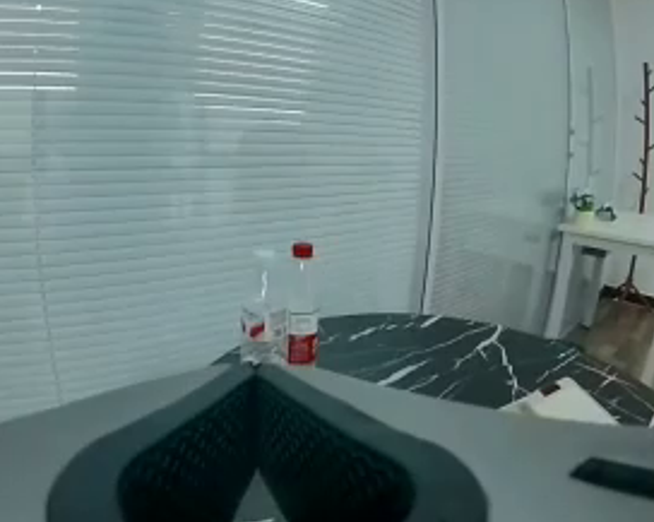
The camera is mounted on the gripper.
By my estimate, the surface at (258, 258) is 505 mm from the camera.
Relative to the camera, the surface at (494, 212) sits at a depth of 1211 mm.
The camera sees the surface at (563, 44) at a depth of 1356 mm.
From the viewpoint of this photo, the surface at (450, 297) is 1166 mm away.
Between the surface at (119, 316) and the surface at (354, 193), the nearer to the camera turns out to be the surface at (119, 316).
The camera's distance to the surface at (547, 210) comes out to 1504 mm.
